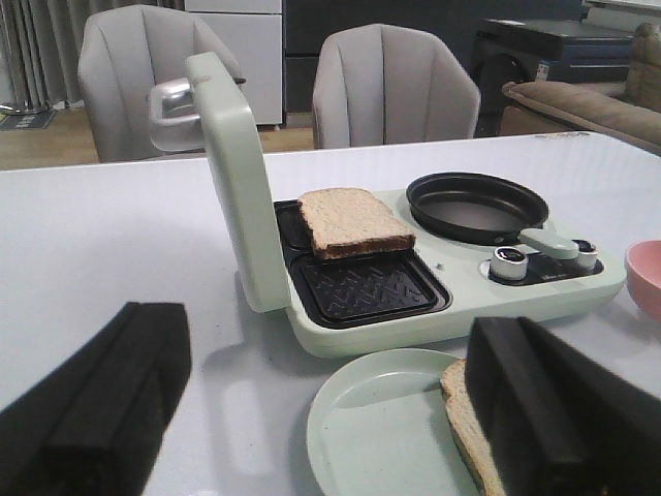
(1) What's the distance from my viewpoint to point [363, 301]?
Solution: about 0.465 m
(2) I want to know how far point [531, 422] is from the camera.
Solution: about 0.080 m
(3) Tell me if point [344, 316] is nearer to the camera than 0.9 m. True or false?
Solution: true
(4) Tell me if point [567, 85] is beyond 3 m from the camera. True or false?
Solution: false
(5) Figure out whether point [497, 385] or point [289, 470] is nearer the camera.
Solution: point [497, 385]
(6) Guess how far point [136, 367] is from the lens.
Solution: about 0.087 m
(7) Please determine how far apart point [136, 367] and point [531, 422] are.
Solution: about 0.065 m
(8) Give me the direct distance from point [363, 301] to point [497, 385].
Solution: about 0.373 m
